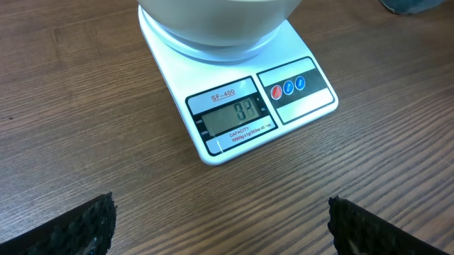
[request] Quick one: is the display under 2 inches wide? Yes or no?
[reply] yes
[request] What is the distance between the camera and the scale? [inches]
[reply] 8.4
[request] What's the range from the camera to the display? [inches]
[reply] 7.9
